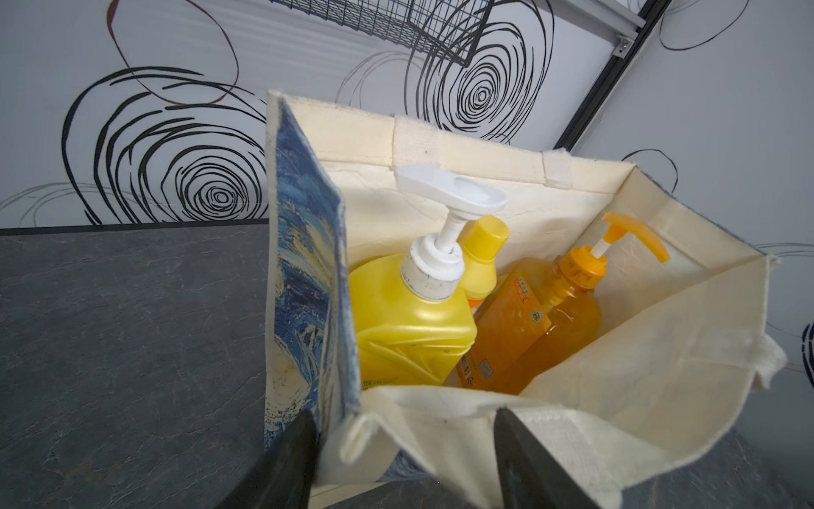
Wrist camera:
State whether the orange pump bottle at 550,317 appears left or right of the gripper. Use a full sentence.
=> Relative to the end effector, the orange pump bottle at 550,317 falls on the right.
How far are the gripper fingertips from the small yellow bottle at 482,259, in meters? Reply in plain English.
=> Straight-line range from the fingertips to the small yellow bottle at 482,259: 0.152 meters.
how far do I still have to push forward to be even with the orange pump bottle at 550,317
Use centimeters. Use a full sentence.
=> In the pointing direction, the distance still to close between the jaws and the orange pump bottle at 550,317 is 15.3 centimeters.
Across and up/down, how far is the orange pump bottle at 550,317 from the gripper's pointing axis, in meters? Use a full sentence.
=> To center the orange pump bottle at 550,317 on the tool axis, the gripper moves 0.138 meters right and 0.079 meters down.
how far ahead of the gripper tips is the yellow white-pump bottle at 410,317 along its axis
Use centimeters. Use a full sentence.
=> The forward offset of the yellow white-pump bottle at 410,317 from the gripper's fingertips along the tool axis is 7.1 centimeters.
